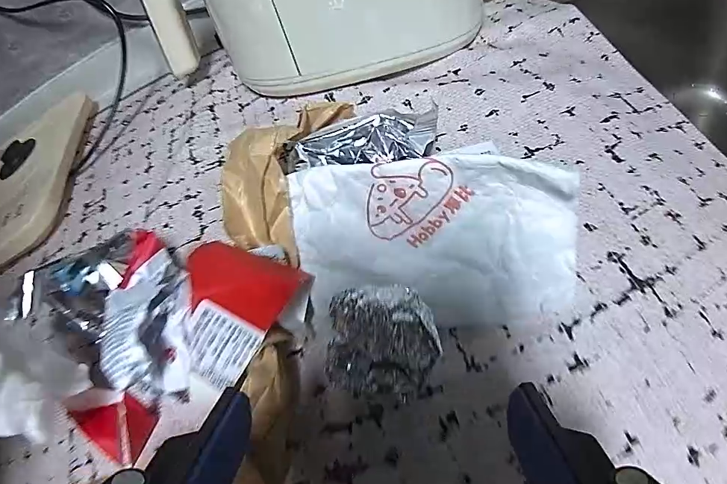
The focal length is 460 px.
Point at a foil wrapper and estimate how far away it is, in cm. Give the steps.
Position in the image: (378, 137)
Endpoints: (284, 148), (436, 131)
Apparent span = sqrt((436 - 284)^2 + (148 - 131)^2) = 153 px
Physical span: about 7.6 cm
Distance from the camera = focal length * physical span / apparent span = 460 * 7.6 / 153 = 22.8 cm
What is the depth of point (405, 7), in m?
0.260
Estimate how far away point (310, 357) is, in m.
0.204
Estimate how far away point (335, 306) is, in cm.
17.5
